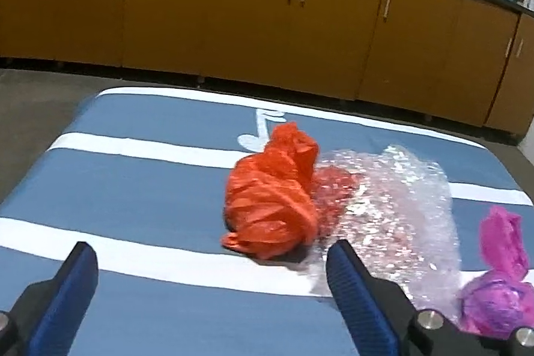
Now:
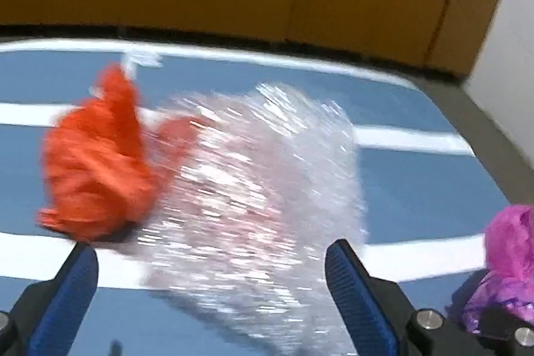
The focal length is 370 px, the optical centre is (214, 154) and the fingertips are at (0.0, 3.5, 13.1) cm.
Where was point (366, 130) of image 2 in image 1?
[455, 184]
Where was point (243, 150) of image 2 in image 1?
[388, 195]
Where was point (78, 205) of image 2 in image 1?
[271, 230]
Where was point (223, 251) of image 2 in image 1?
[378, 266]
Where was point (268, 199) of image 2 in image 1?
[406, 230]
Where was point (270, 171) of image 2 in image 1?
[404, 210]
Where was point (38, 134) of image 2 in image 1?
[196, 171]
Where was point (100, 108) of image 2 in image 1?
[284, 155]
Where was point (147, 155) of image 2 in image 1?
[318, 194]
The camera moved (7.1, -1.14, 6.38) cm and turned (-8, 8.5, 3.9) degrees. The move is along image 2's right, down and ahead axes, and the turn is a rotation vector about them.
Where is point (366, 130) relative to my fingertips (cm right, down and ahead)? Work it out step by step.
Same point in image 1: (455, 184)
Lens distortion: too large to triangulate
Depth by eye: about 32.7 cm
Right of the camera: about 14.3 cm
Down from the camera: about -2.3 cm
From the fingertips = (right, down, depth) - fingertips = (14.3, -2.3, 32.7) - (0.0, 3.5, 13.1) = (14.3, -5.8, 19.6) cm
Would closing now pinch that exact spot? no
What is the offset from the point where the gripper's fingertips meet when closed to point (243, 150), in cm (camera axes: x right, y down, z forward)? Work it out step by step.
Same point in image 1: (388, 195)
Lens distortion: too large to triangulate
Depth by eye: about 18.5 cm
Right of the camera = (x - centre x) * depth / focal length = (243 - 214) * 18.5 / 370 = 1.4 cm
Down from the camera = (y - centre y) * depth / focal length = (150 - 154) * 18.5 / 370 = -0.2 cm
From the fingertips = (right, down, depth) - fingertips = (1.4, -0.2, 18.5) - (0.0, 3.5, 13.1) = (1.4, -3.7, 5.4) cm
Would closing now pinch that exact spot? no
